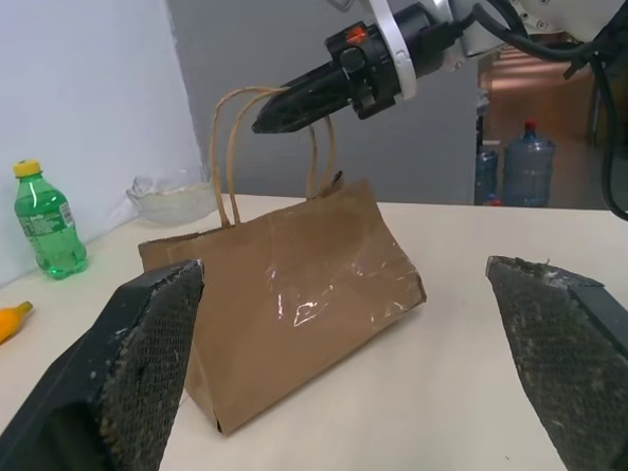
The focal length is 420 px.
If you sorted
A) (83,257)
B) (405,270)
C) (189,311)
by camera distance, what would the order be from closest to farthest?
(189,311) → (405,270) → (83,257)

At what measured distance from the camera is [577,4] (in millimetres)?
245

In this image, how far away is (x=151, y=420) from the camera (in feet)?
0.235

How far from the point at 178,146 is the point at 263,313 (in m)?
0.625

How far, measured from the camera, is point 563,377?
0.244 feet

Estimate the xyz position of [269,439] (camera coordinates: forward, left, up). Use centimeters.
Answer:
(29.1, 3.1, -14.3)

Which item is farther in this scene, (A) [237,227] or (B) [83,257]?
(B) [83,257]

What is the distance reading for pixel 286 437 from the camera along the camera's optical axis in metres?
0.291

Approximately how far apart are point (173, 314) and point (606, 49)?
0.287 metres

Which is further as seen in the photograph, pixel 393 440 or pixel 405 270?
pixel 405 270

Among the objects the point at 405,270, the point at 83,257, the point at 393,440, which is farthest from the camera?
the point at 83,257

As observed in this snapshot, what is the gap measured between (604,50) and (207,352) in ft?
1.026

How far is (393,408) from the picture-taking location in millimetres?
302

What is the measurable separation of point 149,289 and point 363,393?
274mm

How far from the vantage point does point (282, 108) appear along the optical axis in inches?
10.96

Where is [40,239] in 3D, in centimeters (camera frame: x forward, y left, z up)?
(55.9, 36.8, -0.6)

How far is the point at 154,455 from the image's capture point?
72 millimetres

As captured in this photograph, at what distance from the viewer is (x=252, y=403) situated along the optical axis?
30.0cm

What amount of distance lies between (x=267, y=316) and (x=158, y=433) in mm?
243

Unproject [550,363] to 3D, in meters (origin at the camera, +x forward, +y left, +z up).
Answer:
(0.078, -0.044, -0.024)

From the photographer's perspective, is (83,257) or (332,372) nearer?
(332,372)

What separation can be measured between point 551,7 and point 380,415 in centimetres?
28.8

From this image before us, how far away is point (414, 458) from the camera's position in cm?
26.3
